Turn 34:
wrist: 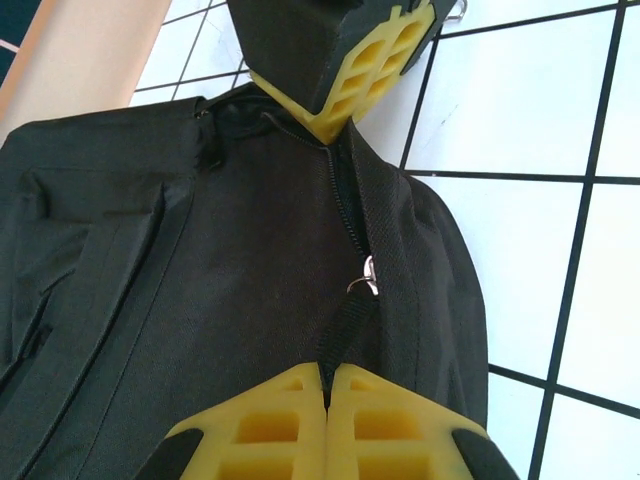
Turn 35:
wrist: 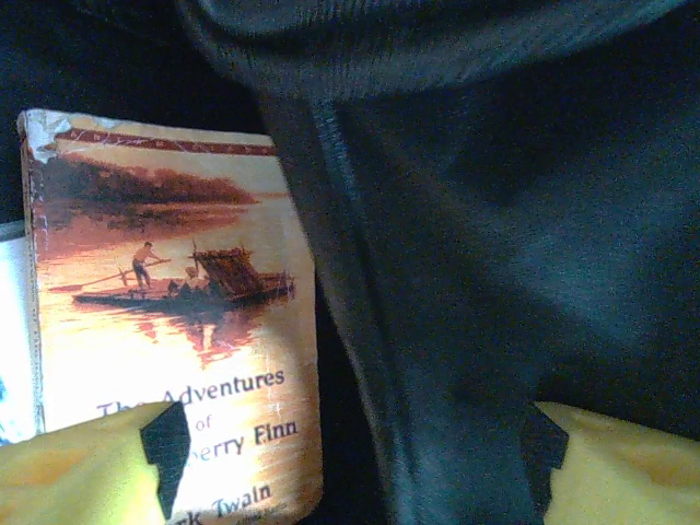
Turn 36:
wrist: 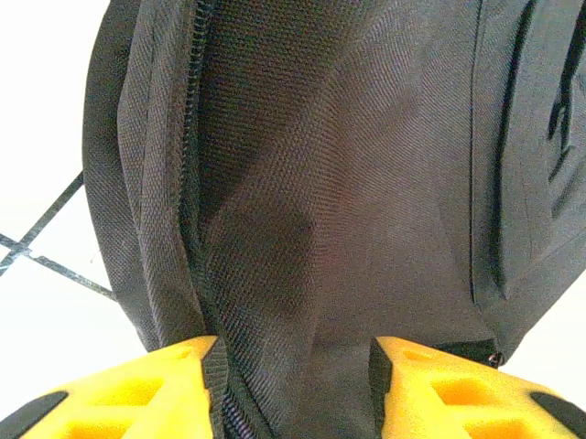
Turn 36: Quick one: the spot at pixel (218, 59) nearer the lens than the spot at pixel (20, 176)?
Yep.
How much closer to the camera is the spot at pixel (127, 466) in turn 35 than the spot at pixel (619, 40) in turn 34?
131 mm.
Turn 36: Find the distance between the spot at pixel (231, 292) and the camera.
109 mm.
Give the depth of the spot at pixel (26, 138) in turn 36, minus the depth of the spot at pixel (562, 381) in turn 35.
42 mm.
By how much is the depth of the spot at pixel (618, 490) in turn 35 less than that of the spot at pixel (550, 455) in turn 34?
104 mm.
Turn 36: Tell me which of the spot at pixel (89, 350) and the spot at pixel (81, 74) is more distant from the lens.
The spot at pixel (89, 350).
